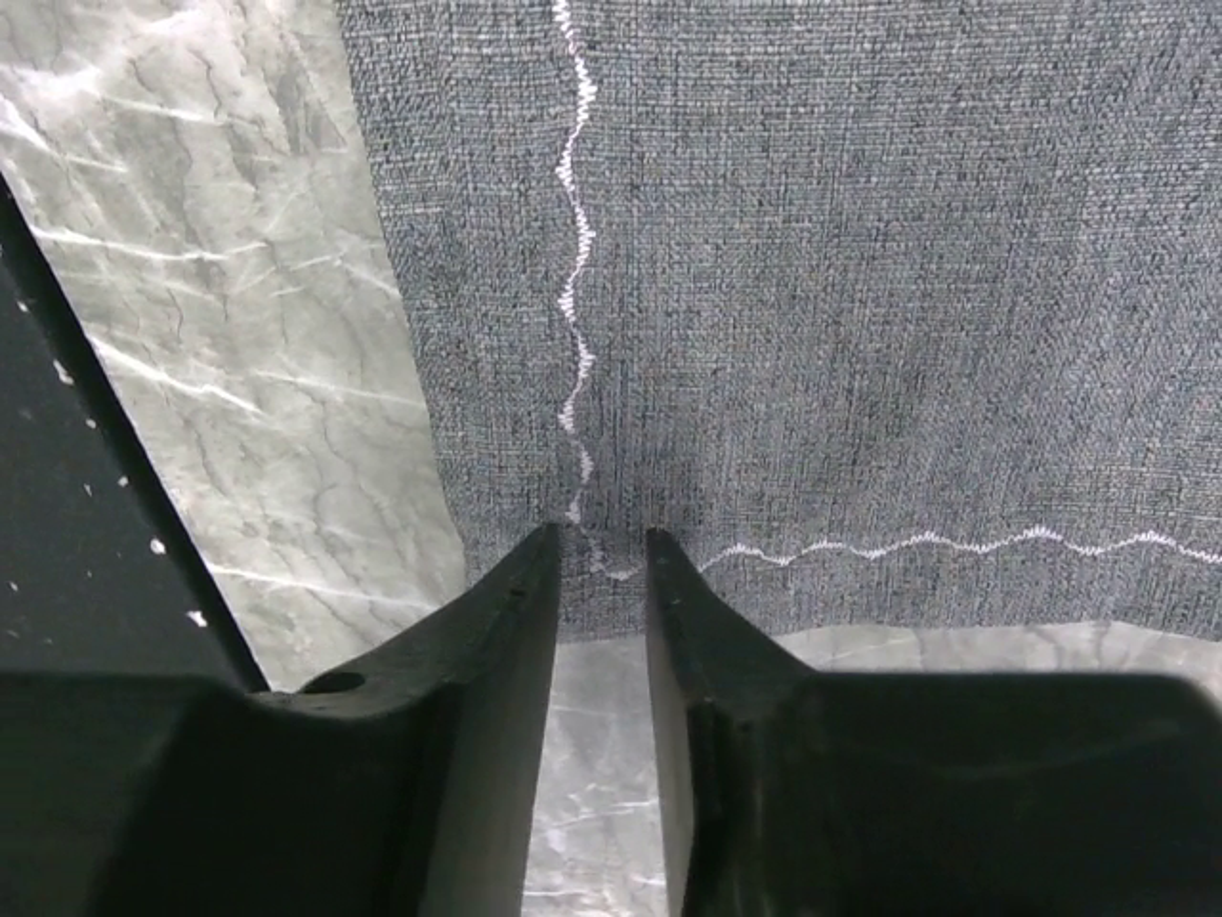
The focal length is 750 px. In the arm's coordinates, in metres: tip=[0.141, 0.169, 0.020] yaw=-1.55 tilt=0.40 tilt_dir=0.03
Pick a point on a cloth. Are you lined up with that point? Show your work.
Cloth: pixel (833, 291)
Going straight down, the gripper lands at: (601, 515)
Error right in the picture ≈ 0.043 m
Error up in the picture ≈ 0.048 m
Picture right, in the arm's axes = (cos(yaw), sin(yaw)) = (cos(-1.55), sin(-1.55)) = (0.021, -1.000)
Picture up, in the arm's axes = (-sin(yaw), cos(yaw)) = (1.000, 0.021)
Move = error right · picture right + error up · picture up = 0.043 · (0.021, -1.000) + 0.048 · (1.000, 0.021) = (0.049, -0.042) m
New position = tip + move = (0.141, 0.169) + (0.049, -0.042) = (0.190, 0.127) m
Length of the move = √(0.049² + (-0.042)²) = 0.065 m
Lined up (within 0.02 m)? 0.065 ≥ 0.02, so no
